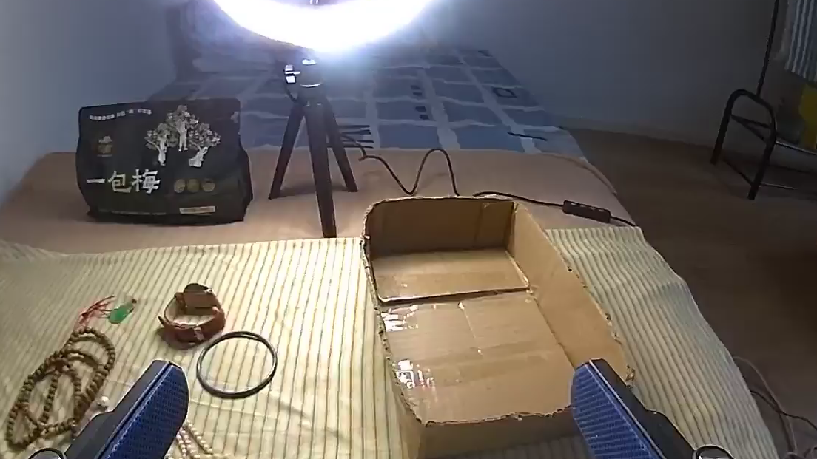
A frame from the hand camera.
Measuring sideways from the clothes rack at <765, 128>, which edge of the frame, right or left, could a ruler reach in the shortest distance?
right
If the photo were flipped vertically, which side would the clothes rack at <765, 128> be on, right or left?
right
